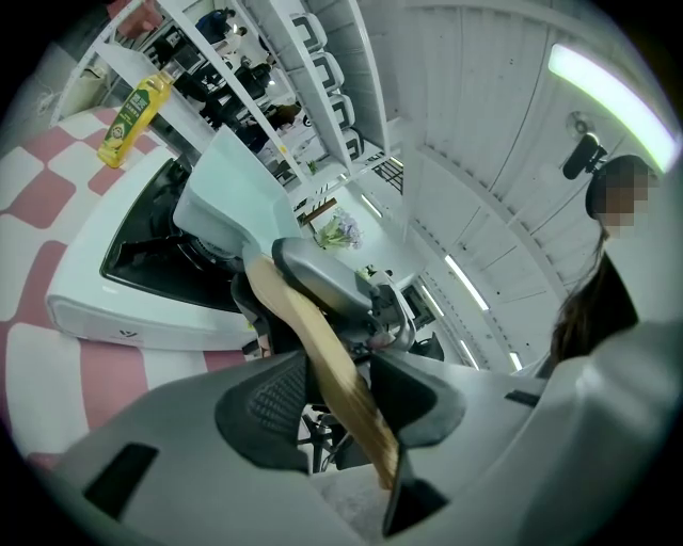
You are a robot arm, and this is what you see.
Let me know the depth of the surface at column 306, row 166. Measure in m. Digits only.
1.451
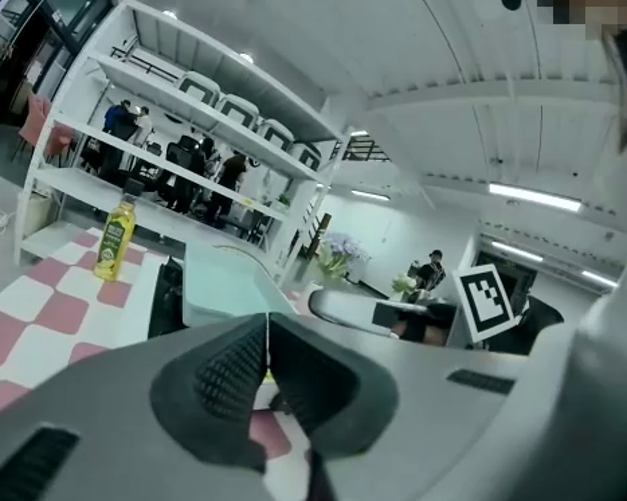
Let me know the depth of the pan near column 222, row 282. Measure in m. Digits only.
0.333
